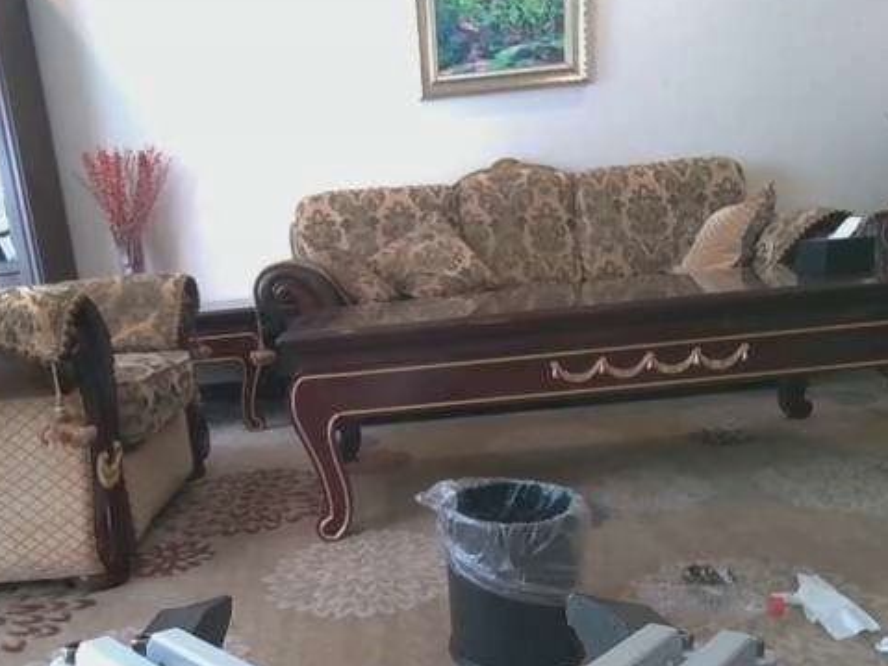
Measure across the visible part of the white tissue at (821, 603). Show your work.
Real size ~ 12.5 cm
Edge pixels: (799, 586), (859, 632)
Size in the image = sqrt((859 - 799)**2 + (632 - 586)**2) = 76 px
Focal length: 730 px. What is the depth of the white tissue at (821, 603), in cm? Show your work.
Depth = focal length * real size / size in the image = 730 * 12.5 / 76 = 120.1 cm
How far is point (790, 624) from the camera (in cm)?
122.0
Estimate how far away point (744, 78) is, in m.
3.434
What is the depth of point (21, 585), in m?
1.695
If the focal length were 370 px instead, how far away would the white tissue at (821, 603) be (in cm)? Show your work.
Depth = focal length * real size / size in the image = 370 * 12.5 / 76 = 60.9 cm
